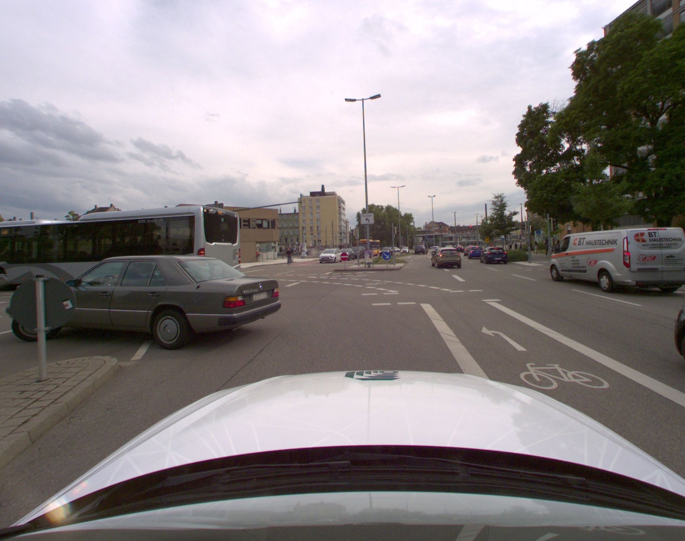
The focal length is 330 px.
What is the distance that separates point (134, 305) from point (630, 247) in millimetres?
11952

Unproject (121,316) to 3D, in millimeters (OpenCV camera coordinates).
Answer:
(-3521, 706, 5611)

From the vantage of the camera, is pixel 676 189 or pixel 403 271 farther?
pixel 676 189

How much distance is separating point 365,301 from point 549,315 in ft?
14.9

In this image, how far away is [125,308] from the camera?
568 centimetres

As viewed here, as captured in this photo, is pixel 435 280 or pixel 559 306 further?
pixel 435 280

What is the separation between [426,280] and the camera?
14.5 meters

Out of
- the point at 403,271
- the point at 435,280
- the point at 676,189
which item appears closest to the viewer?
the point at 435,280

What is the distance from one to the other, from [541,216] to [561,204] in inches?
203

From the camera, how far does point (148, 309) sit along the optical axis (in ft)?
17.8

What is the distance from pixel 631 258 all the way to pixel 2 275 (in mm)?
24197

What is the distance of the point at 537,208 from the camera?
1157 inches

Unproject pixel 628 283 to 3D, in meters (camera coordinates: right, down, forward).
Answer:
(8.22, 0.39, 8.83)

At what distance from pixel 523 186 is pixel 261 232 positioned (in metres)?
33.8

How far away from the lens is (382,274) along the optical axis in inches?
721

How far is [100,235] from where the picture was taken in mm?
16871

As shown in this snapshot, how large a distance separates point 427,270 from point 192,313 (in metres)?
17.4

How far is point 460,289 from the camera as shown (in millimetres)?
11269

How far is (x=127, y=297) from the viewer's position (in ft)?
18.1

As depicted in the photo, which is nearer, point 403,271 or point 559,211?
point 403,271

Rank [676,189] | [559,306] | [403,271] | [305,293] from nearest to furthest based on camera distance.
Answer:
[559,306] → [305,293] → [403,271] → [676,189]

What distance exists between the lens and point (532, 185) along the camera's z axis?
1176 inches

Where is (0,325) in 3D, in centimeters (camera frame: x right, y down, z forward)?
(-721, 112, 763)
